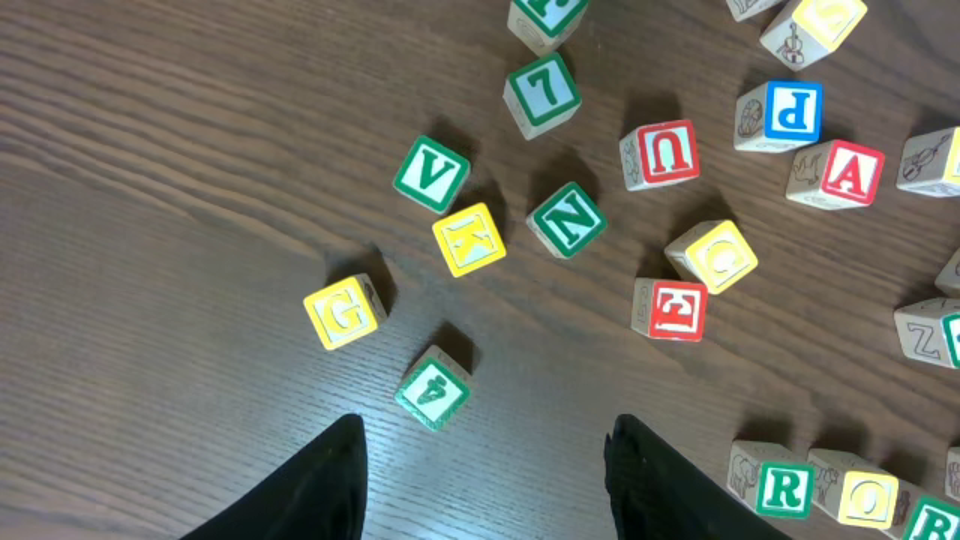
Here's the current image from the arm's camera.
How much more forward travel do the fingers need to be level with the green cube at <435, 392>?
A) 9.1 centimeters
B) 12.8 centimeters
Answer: B
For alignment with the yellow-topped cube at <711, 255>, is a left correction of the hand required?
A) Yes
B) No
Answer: B
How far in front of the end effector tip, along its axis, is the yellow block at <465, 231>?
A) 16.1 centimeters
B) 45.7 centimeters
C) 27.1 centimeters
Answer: A
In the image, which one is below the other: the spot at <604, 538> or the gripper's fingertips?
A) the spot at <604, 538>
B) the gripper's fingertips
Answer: A
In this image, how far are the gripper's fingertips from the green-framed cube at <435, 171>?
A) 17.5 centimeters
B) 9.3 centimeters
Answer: A
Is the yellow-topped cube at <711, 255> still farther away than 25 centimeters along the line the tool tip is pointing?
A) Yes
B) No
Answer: B
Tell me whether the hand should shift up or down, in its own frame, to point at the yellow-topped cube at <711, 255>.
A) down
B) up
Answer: A
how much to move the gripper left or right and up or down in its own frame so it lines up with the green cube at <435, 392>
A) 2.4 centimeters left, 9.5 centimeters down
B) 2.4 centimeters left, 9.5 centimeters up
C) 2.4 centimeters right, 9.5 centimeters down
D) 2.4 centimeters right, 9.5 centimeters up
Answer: A
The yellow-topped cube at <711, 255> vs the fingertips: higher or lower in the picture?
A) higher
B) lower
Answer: A
